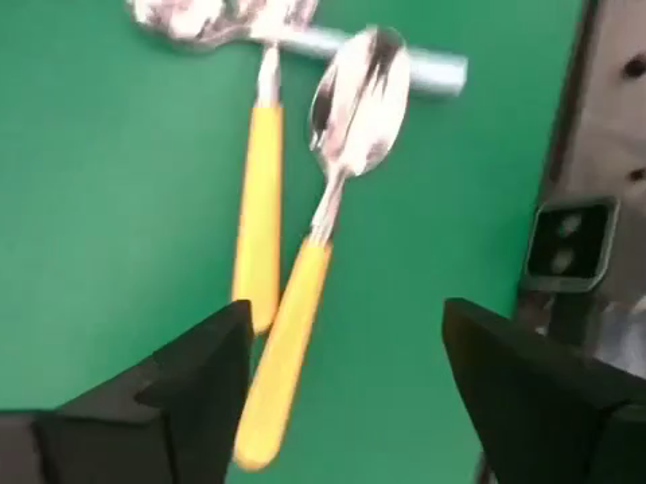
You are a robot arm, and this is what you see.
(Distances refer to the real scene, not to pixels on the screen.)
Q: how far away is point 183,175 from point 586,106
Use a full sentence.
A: Point 586,106 and point 183,175 sit about 0.223 m from each other.
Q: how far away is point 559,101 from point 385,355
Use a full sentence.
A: Point 385,355 and point 559,101 sit about 0.169 m from each other.
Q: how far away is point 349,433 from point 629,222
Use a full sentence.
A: Point 629,222 and point 349,433 sit about 0.152 m from each other.
